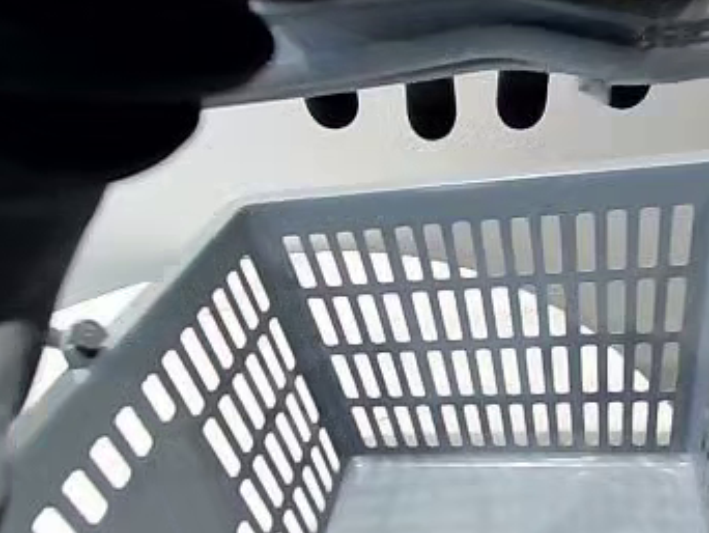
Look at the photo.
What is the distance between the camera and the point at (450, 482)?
40.0 centimetres or so.
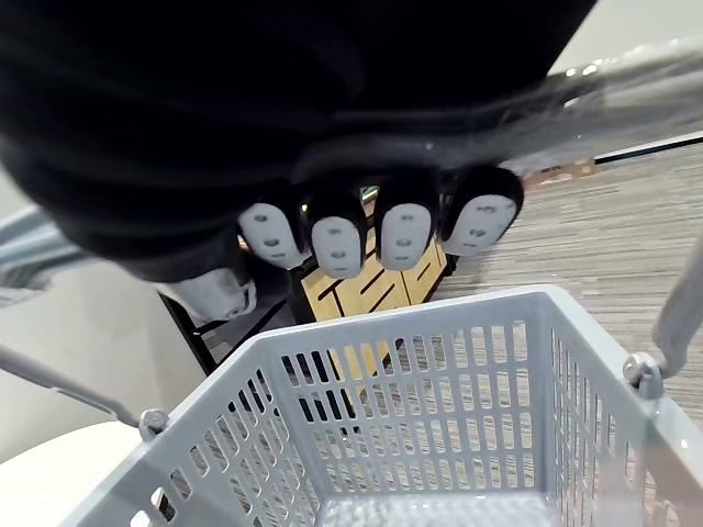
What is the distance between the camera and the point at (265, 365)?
30.2 centimetres or so.
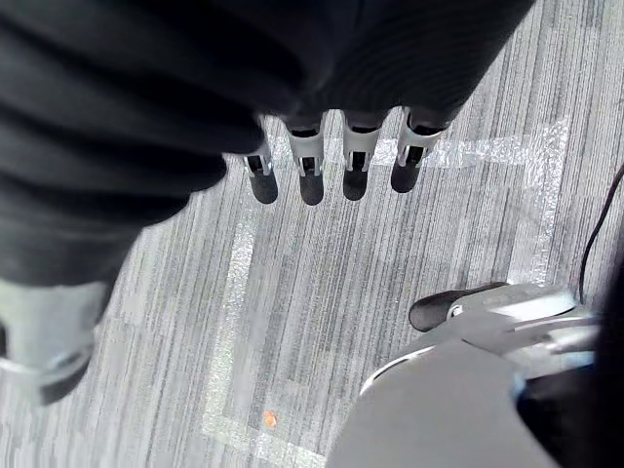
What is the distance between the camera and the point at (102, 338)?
81.0 centimetres or so.
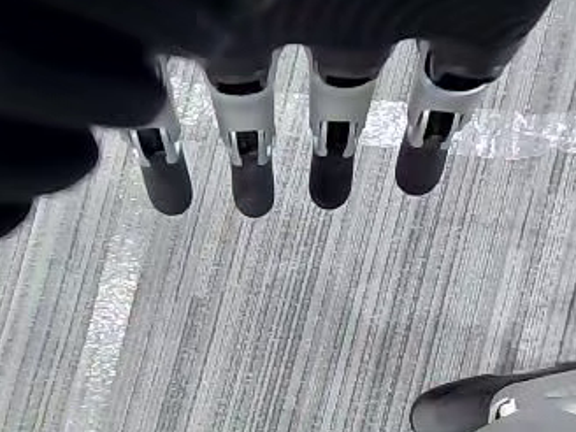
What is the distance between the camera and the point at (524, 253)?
57.4 centimetres or so.
